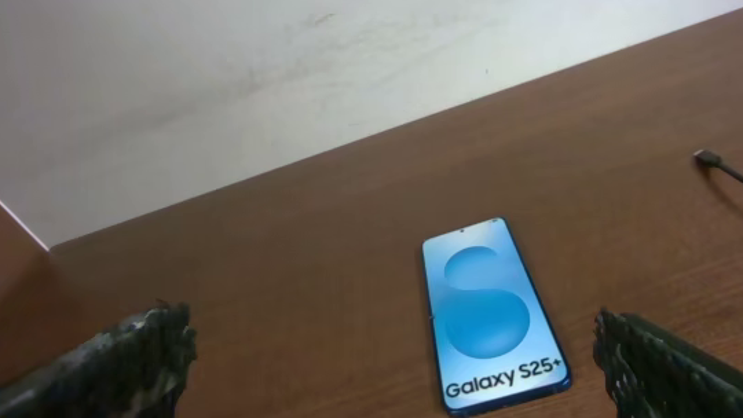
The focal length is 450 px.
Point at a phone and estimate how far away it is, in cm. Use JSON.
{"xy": [502, 365], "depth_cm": 26.7}
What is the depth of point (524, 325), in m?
0.285
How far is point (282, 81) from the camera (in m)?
0.589
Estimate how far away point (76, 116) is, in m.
0.584
